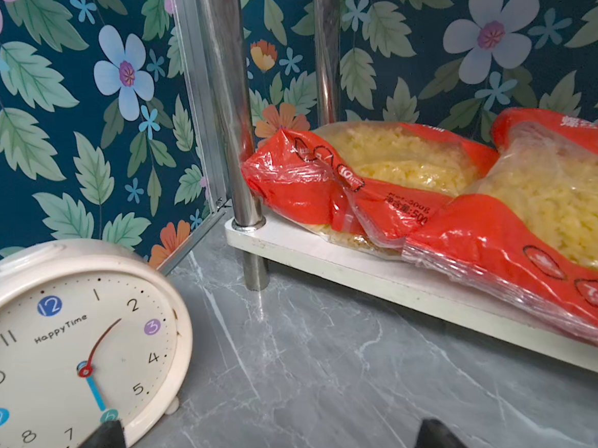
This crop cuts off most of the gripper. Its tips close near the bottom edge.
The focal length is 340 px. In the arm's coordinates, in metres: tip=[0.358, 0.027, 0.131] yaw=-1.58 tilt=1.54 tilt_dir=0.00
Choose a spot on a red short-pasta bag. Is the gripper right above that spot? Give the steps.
Red short-pasta bag: pixel (390, 169)
Where the gripper would land: below the picture
Offset right in the picture ≈ 0.089 m
Offset up in the picture ≈ 0.188 m
Picture right, in the arm's axes = (cos(yaw), sin(yaw)) = (cos(-1.58), sin(-1.58)) = (-0.009, -1.000)
Picture up, in the arm's axes = (-sin(yaw), cos(yaw)) = (1.000, -0.009)
Move = offset right × picture right + offset up × picture up = 0.089 × (-0.009, -1.000) + 0.188 × (1.000, -0.009) = (0.187, -0.091) m
Goal = tip + move = (0.358, 0.027) + (0.187, -0.091) = (0.545, -0.064) m
Distance to move = √(0.187² + (-0.091)²) = 0.208 m
Lined up (within 0.02 m)? 0.208 ≥ 0.02, so no
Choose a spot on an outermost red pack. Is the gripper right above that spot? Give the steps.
Outermost red pack: pixel (516, 269)
Where the gripper would land: below the picture
Offset right in the picture ≈ 0.117 m
Offset up in the picture ≈ 0.078 m
Picture right, in the arm's axes = (cos(yaw), sin(yaw)) = (cos(-1.58), sin(-1.58)) = (-0.009, -1.000)
Picture up, in the arm's axes = (-sin(yaw), cos(yaw)) = (1.000, -0.009)
Move = offset right × picture right + offset up × picture up = 0.117 × (-0.009, -1.000) + 0.078 × (1.000, -0.009) = (0.077, -0.118) m
Goal = tip + move = (0.358, 0.027) + (0.077, -0.118) = (0.435, -0.091) m
Distance to move = √(0.077² + (-0.118)²) = 0.141 m
Lined up (within 0.02 m)? 0.141 ≥ 0.02, so no
